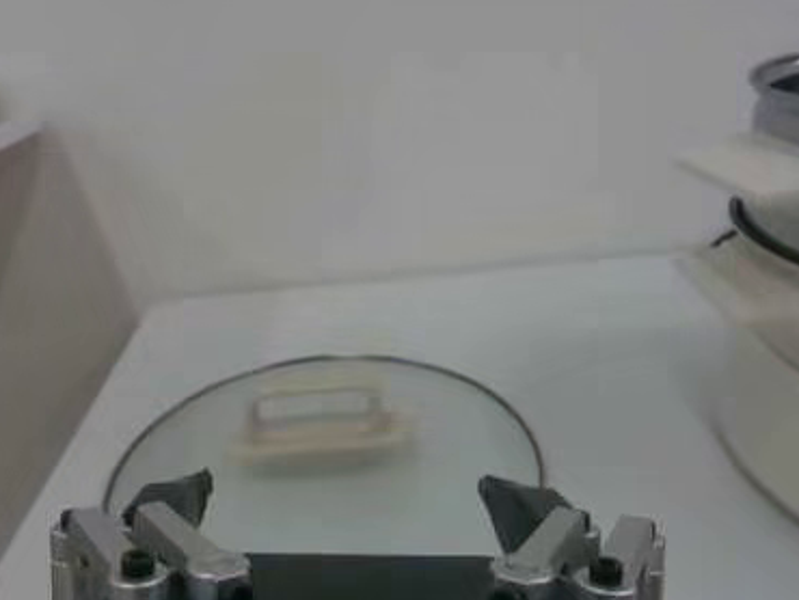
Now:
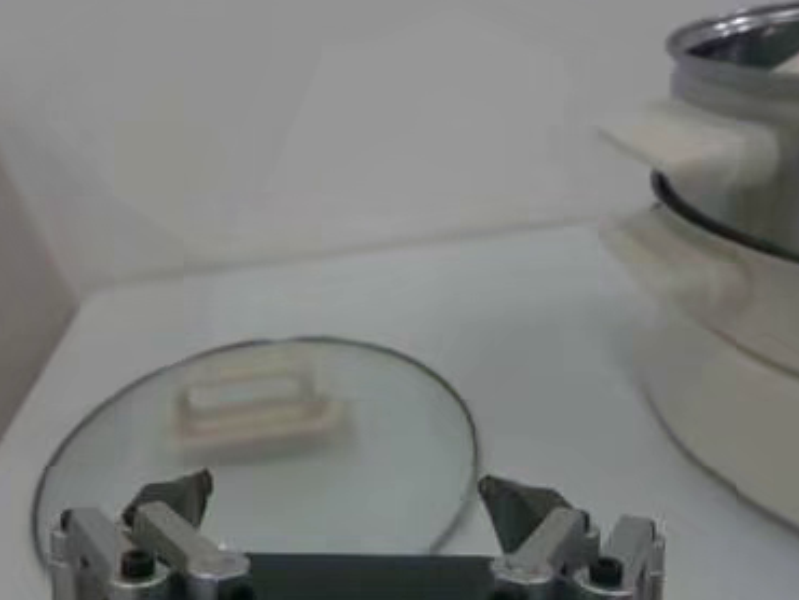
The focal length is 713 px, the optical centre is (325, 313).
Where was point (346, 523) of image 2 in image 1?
[410, 539]
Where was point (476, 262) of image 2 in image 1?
[537, 288]
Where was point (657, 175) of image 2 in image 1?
[736, 207]
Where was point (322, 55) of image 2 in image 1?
[392, 80]
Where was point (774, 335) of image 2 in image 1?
out of view
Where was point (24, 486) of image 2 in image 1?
[93, 487]
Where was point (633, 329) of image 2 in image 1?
[700, 361]
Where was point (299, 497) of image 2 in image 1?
[362, 511]
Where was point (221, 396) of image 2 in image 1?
[289, 407]
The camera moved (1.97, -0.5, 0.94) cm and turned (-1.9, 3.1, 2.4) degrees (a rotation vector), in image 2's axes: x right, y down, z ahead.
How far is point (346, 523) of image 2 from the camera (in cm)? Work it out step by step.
Match in image 1: (410, 539)
Lens distortion: small
Corrected for the turn = (410, 539) rotated by (1.9, -3.1, -2.4) degrees = (379, 509)
Disparity in x = 379 - 346 = 33 px
Pixels from centre = 379 - 325 = 54 px
Depth = (focal length * move right - pixels from centre * move ahead) / disparity = (713 * 1.97 - 54 * 0.94) / 33 = (1404.61 - 50.76) / 33 = 1353.85 / 33 = 41.0 cm
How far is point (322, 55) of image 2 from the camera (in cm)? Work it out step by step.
Match in image 1: (392, 80)
Lens distortion: small
Corrected for the turn = (392, 80) rotated by (1.9, -3.1, -2.4) degrees = (343, 53)
Disparity in x = 343 - 322 = 21 px
Pixels from centre = 343 - 325 = 18 px
Depth = (focal length * move right - pixels from centre * move ahead) / disparity = (713 * 1.97 - 18 * 0.94) / 21 = (1404.61 - 16.92) / 21 = 1387.69 / 21 = 66.1 cm
